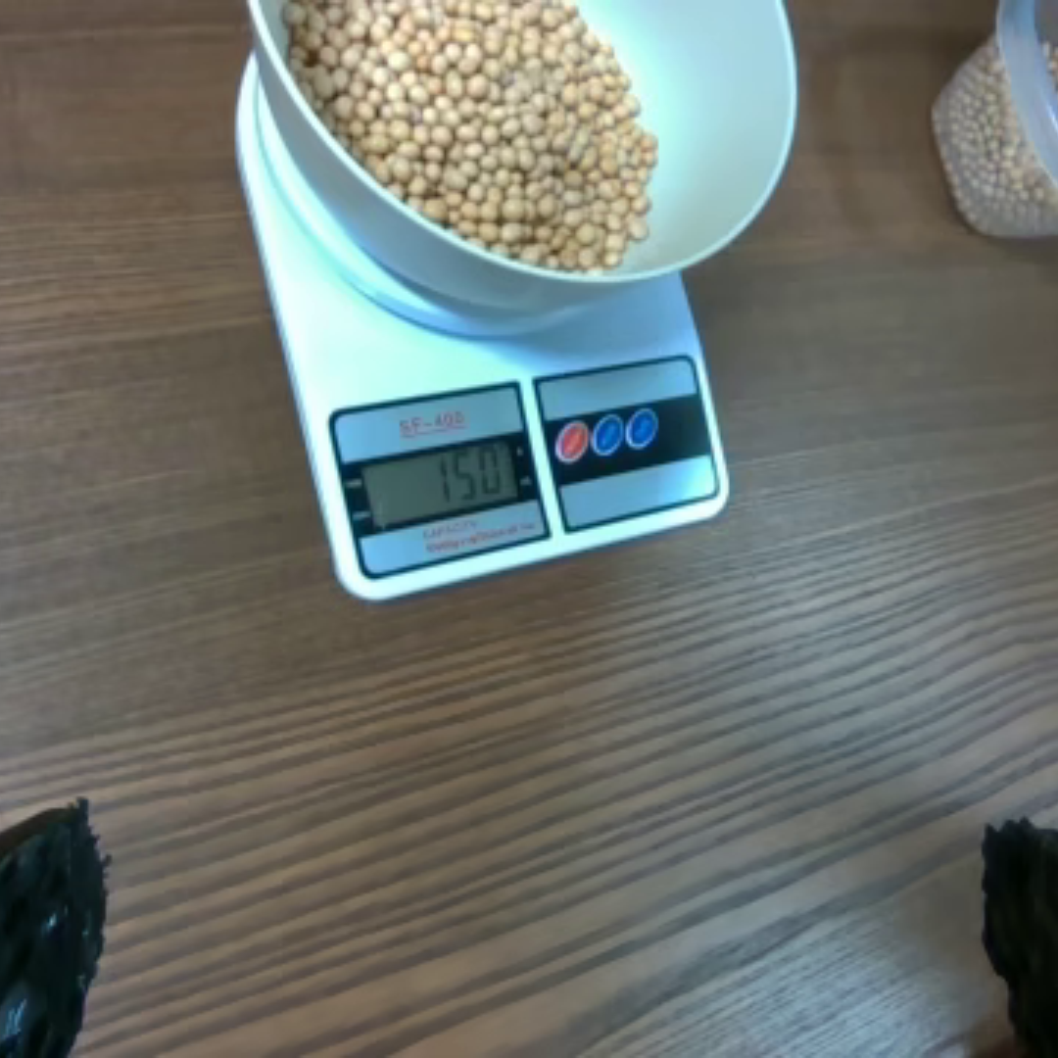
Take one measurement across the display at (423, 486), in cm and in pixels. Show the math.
True size ~ 5.0 cm
Edge pixels: (369, 498), (513, 468)
Size in the image = sqrt((513 - 369)**2 + (498 - 468)**2) = 147 px
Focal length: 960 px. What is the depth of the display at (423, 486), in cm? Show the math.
Distance = focal length * true size / size in the image = 960 * 5.0 / 147 = 32.7 cm
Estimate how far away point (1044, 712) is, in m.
0.429
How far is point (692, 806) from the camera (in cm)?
35.2
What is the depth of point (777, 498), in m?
0.391
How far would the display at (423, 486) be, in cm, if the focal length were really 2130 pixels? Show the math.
Distance = focal length * true size / size in the image = 2130 * 5.0 / 147 = 72.4 cm
